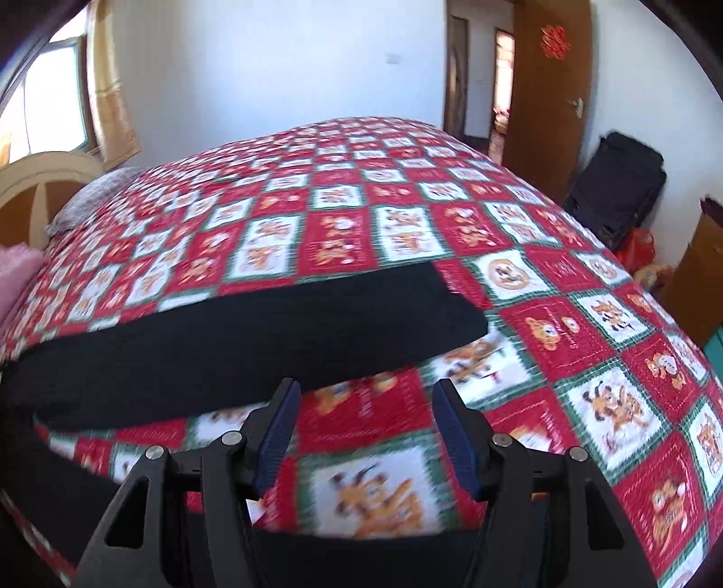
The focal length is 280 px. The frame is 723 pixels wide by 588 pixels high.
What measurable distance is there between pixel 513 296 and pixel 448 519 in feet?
0.74

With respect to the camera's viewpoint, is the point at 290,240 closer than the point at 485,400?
No

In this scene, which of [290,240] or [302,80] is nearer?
[290,240]

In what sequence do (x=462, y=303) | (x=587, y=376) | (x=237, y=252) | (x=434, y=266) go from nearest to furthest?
(x=587, y=376)
(x=462, y=303)
(x=434, y=266)
(x=237, y=252)

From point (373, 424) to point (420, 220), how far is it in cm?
30.9

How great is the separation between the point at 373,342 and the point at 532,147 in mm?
2697

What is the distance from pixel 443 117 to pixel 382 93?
1.849 ft

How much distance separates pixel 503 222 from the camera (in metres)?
0.39

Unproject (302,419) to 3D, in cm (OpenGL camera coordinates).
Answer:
(-4.5, -8.0, -19.0)

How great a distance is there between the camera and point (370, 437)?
0.18 m

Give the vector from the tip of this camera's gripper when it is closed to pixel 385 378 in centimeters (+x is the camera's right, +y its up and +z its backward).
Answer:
(1.5, -1.6, -8.2)

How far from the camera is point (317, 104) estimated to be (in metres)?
1.70

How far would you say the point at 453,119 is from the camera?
3.12 meters

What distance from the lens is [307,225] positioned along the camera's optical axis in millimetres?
391

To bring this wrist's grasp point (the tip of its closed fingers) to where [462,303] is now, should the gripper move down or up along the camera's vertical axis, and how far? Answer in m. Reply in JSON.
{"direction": "up", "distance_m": 0.044}

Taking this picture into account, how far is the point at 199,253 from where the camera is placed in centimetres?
36.2

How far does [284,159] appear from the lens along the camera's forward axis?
0.67 m

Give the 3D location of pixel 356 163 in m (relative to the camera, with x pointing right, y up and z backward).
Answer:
(-0.019, 0.342, -0.584)

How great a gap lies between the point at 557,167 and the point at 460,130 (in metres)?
2.15

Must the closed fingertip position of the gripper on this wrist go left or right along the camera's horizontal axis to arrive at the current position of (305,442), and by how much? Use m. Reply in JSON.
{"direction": "left", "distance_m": 0.043}

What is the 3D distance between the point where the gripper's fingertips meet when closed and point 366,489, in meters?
0.08

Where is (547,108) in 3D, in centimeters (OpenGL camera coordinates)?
(153.5, 169.8, -146.5)

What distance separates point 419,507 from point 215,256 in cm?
37.8

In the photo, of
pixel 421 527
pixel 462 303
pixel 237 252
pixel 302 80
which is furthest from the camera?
pixel 302 80

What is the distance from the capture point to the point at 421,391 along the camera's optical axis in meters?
0.20

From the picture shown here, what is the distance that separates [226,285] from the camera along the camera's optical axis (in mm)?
304
